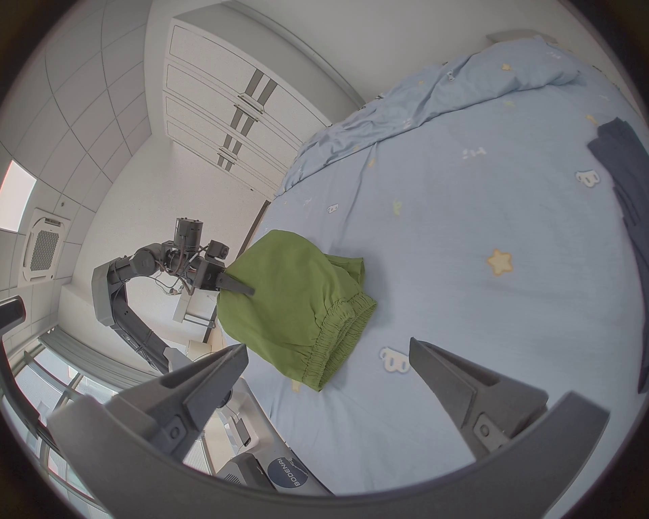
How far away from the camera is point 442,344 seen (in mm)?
189

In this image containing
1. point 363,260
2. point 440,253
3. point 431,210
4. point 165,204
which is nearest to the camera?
point 440,253

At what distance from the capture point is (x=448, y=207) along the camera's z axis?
262 millimetres

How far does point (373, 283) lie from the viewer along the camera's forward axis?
316 mm

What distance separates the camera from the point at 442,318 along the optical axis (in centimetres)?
20.4

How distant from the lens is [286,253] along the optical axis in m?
0.32

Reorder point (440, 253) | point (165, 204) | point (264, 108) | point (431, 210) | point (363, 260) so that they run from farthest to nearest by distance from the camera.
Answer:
point (165, 204), point (264, 108), point (363, 260), point (431, 210), point (440, 253)

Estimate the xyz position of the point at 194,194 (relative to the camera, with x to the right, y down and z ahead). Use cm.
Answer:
(-240.6, -123.2, 270.6)

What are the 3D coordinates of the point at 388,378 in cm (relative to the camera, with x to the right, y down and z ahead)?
(9.6, 17.2, 21.7)

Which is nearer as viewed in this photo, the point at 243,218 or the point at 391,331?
the point at 391,331

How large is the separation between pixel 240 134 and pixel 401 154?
164.4 centimetres

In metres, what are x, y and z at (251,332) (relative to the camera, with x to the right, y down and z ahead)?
(-0.125, 0.127, 0.279)

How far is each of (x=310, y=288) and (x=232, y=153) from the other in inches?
82.17

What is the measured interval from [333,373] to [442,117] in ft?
2.27

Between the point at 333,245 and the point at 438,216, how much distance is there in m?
0.26

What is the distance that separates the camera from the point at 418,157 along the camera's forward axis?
0.36 metres

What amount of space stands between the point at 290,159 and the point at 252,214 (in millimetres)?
2205

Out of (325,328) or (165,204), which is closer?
(325,328)

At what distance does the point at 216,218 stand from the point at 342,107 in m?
2.93

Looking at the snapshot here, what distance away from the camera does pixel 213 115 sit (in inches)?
45.35

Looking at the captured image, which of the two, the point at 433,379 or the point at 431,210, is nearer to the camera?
the point at 433,379

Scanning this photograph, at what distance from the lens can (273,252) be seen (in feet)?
1.04

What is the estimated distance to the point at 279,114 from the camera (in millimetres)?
1068
